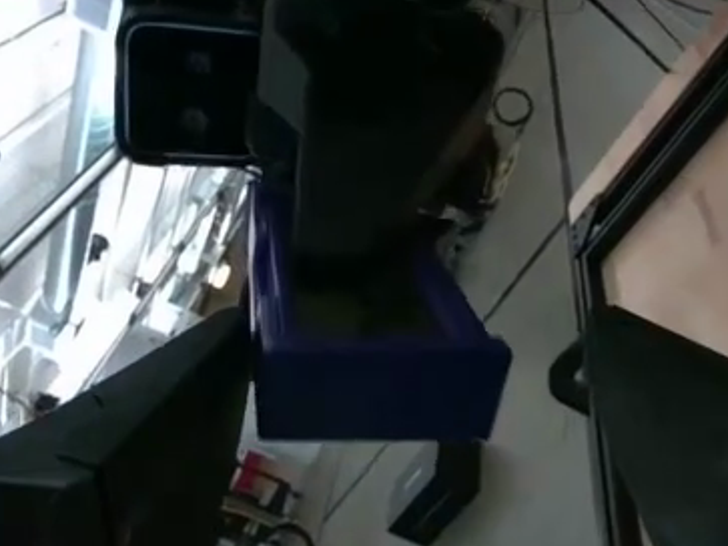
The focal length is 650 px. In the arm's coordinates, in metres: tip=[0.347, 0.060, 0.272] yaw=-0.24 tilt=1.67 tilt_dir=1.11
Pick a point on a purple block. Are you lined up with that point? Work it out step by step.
Purple block: at (378, 342)
Going straight down, the gripper lands at: (423, 330)
Error right in the image ~ -0.002 m
Error up in the image ~ -0.014 m
Image right, in the arm's axes = (cos(yaw), sin(yaw)) = (cos(-0.24), sin(-0.24)) = (0.971, -0.238)
Image up, in the arm's axes = (-sin(yaw), cos(yaw)) = (0.238, 0.971)
Move = error right * image right + error up * image up = -0.002 * (0.971, -0.238) + (-0.014) * (0.238, 0.971) = (-0.005, -0.013) m
Goal = tip + move = (0.347, 0.060) + (-0.005, -0.013) = (0.342, 0.047) m
Length of the move = sqrt((-0.005)**2 + (-0.013)**2) = 0.014 m
Lined up (within 0.02 m)? 0.014 < 0.02, so yes
